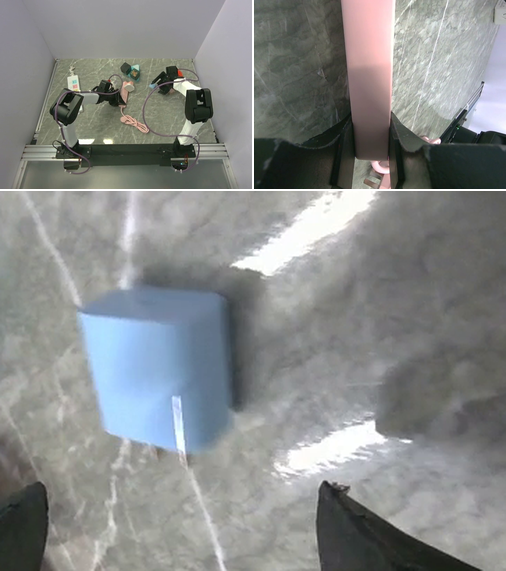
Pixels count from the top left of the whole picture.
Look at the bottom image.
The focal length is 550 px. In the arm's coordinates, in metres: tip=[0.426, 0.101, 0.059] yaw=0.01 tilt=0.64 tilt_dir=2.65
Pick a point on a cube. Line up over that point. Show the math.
Cube: pixel (157, 367)
Spot straight below the gripper: (258, 423)
Error right in the picture ≈ -0.018 m
Error up in the picture ≈ 0.028 m
Picture right, in the arm's axes = (cos(yaw), sin(yaw)) = (cos(0.01), sin(0.01)) = (1.000, 0.010)
Picture up, in the arm's axes = (-sin(yaw), cos(yaw)) = (-0.010, 1.000)
Move = error right * picture right + error up * picture up = -0.018 * (1.000, 0.010) + 0.028 * (-0.010, 1.000) = (-0.018, 0.028) m
New position = tip + move = (0.426, 0.101) + (-0.018, 0.028) = (0.408, 0.129) m
Distance to move = sqrt((-0.018)^2 + 0.028^2) = 0.033 m
Already lined up (within 0.02 m)? 0.033 >= 0.02, so no
